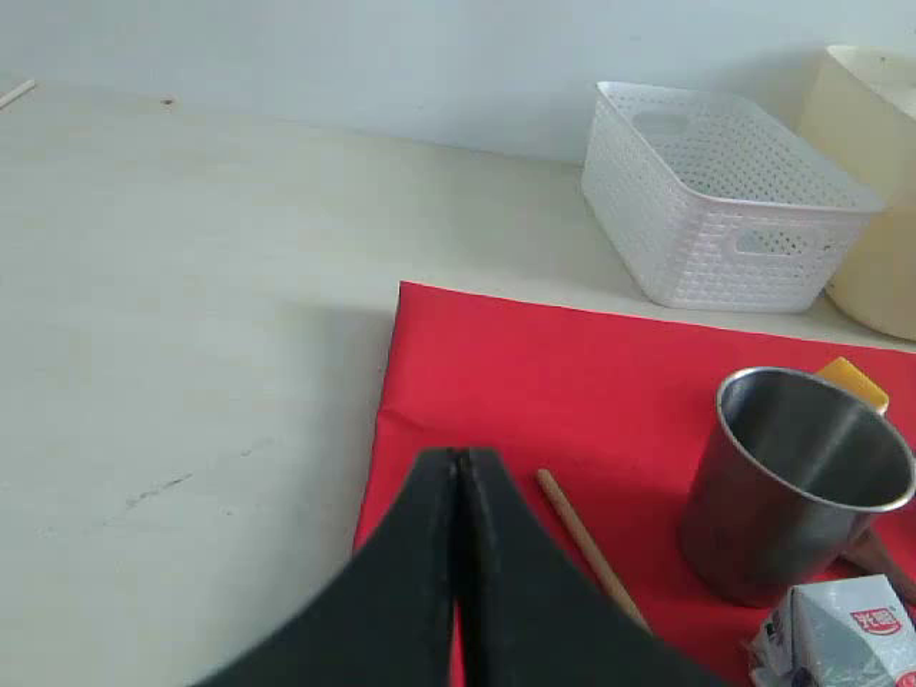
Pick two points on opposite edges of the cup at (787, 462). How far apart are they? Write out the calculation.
Real size ≈ 10.0 cm
Edge pixels: (681, 549), (863, 402)
Size in the image = √((863 − 681)² + (549 − 402)²) = 234 px
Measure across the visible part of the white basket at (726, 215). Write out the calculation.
Real size ≈ 22.1 cm
Edge pixels: (583, 186), (867, 221)
Size in the image = √((867 − 583)² + (221 − 186)²) = 286 px
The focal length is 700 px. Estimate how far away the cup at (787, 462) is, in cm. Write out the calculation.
Depth = focal length × real size / size in the image = 700 × 10.0 / 234 = 29.9 cm
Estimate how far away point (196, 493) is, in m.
0.32
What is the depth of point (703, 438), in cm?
38.2
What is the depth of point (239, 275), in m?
0.45
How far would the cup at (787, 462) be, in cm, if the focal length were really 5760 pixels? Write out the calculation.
Depth = focal length × real size / size in the image = 5760 × 10.0 / 234 = 246.2 cm
